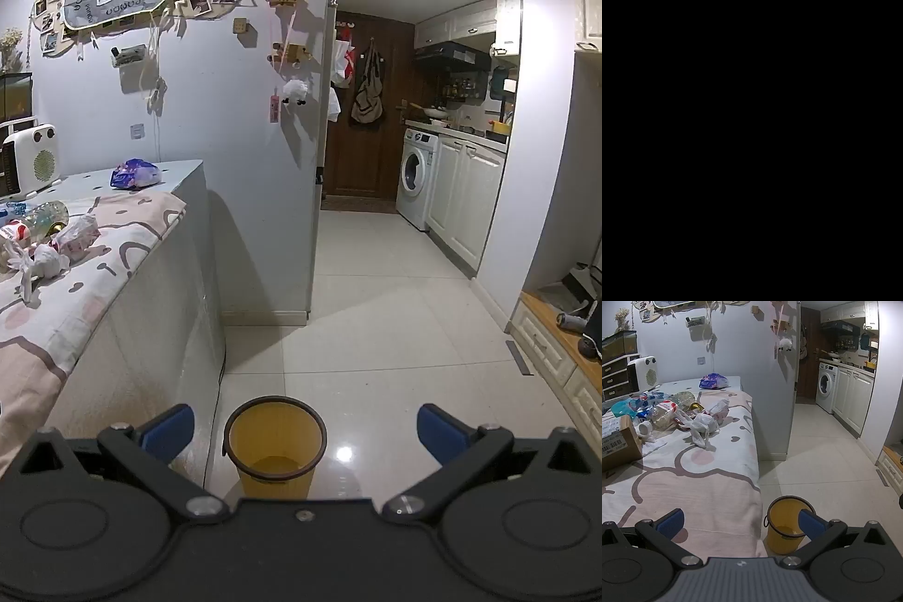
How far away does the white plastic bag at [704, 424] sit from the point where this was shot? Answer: 362 mm
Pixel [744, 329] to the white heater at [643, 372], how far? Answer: 703 mm
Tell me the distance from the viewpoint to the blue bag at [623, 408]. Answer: 386 mm
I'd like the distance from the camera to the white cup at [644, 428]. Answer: 346 mm
